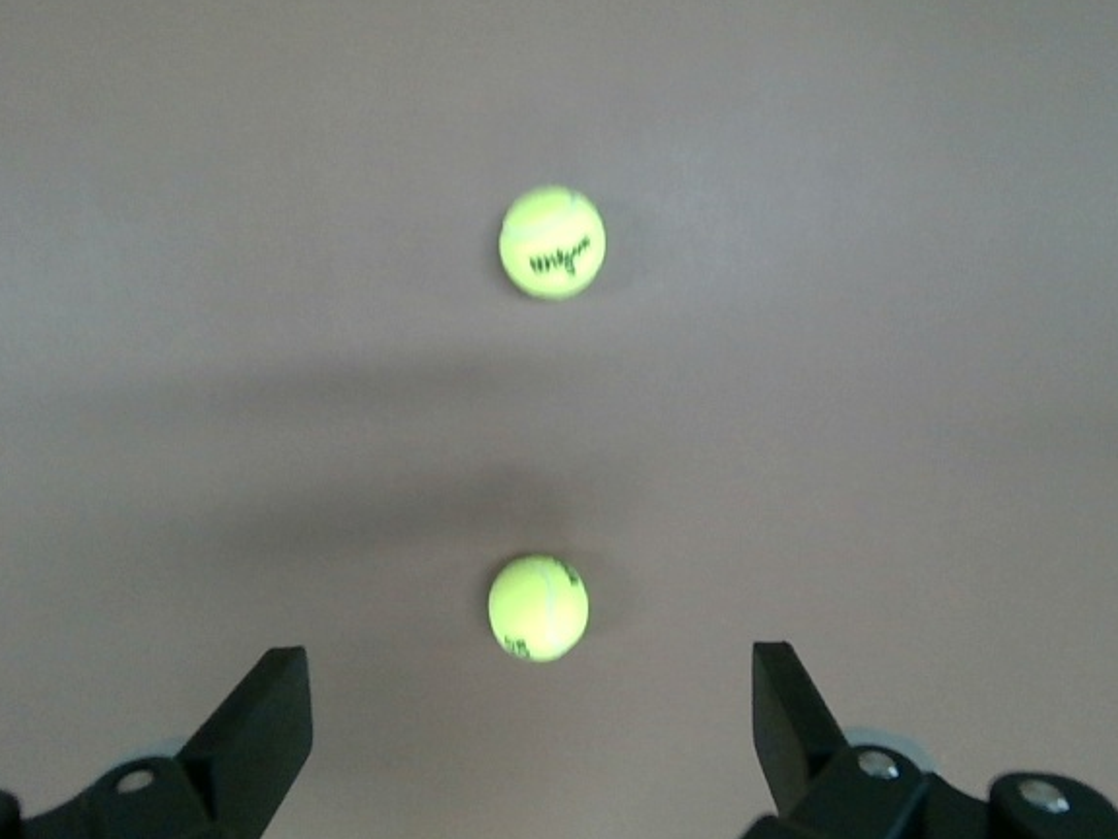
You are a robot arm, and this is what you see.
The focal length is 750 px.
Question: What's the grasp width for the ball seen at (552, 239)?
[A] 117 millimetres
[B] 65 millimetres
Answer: B

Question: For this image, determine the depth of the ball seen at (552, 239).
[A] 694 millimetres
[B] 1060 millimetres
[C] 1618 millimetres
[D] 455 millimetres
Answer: D

